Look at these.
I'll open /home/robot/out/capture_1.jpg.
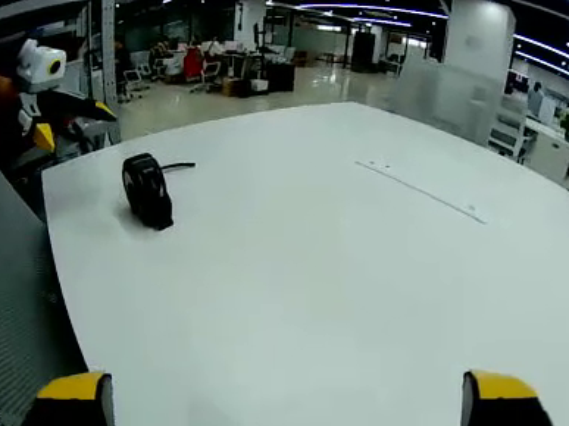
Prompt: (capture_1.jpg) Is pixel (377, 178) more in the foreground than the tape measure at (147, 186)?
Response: no

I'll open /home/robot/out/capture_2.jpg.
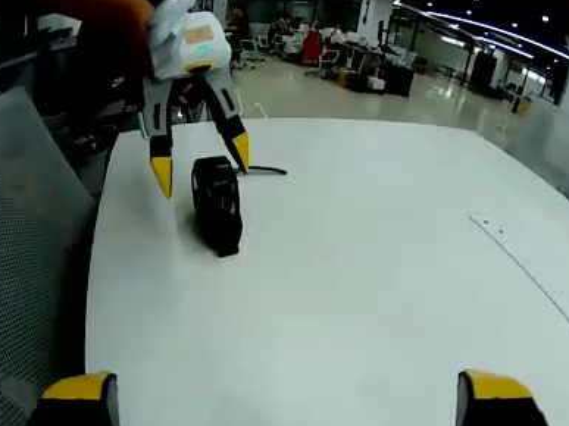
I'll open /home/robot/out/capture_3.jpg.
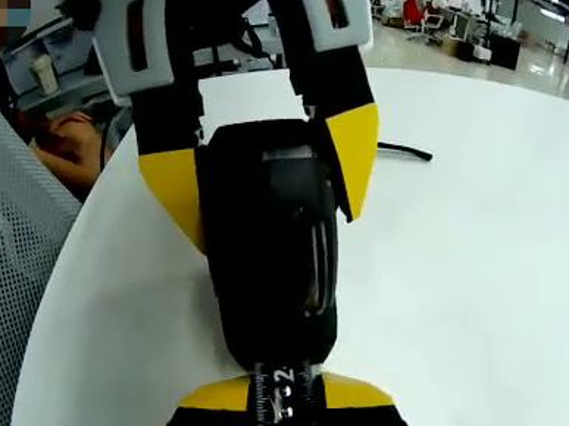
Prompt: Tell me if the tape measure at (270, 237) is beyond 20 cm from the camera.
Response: no

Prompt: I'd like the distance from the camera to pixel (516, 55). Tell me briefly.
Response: 297.5 cm from the camera.

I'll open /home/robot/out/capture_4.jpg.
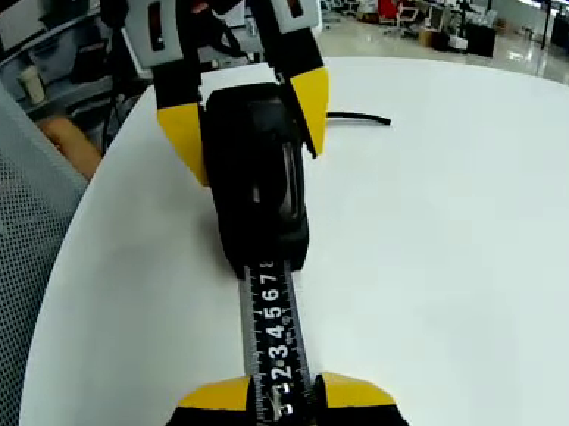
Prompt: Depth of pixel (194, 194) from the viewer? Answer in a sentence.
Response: I'd say 22.4 cm.

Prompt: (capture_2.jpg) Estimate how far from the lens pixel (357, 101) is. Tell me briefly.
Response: Estimated at 376.7 cm.

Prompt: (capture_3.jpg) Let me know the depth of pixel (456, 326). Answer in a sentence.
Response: It's roughly 13.4 cm from the lens.

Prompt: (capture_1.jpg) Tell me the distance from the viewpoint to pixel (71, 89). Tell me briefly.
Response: 106.4 cm.

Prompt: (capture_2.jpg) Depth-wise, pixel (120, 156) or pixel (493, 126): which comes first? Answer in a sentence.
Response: I'd say pixel (120, 156).

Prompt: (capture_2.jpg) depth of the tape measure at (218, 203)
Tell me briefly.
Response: Roughly 31.8 cm from the viewpoint.

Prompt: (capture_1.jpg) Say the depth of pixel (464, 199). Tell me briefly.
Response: Approximately 55.4 cm.

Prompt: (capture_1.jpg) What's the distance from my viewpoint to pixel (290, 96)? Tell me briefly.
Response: 447.4 cm.

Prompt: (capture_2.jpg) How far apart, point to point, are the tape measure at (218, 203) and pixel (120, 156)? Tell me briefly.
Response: 30.9 cm

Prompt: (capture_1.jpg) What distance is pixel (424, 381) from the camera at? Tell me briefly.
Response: 23.0 cm from the camera.

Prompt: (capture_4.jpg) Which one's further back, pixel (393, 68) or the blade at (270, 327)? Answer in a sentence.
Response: Pixel (393, 68) is the farther one.

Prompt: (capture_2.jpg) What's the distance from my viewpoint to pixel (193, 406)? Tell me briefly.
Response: 19.8 cm from the camera.

